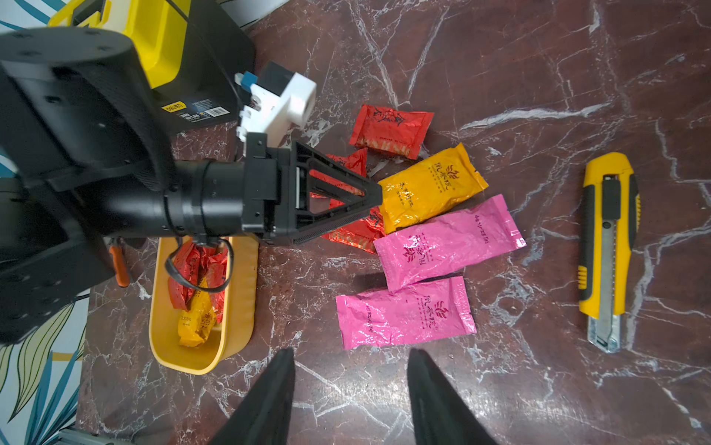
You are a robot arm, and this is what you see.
The red sachet at <389, 130>, left of the hand or right of it?
1: right
2: left
-> 1
The yellow sachet at <423, 190> closer than 11 centimeters to the fingertips?
1: No
2: Yes
-> 1
How far does the yellow utility knife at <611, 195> sit to either side of the jaws?
1: left by 22.5 centimeters
2: right by 22.5 centimeters
-> 2
Is the yellow utility knife still farther away than 9 centimeters along the line the tool tip is pointing?
1: Yes
2: No
-> 1
How much up or down, in tool terms, separates the jaws' aim from the yellow utility knife (cm)?
-> Up by 0.8 centimeters.
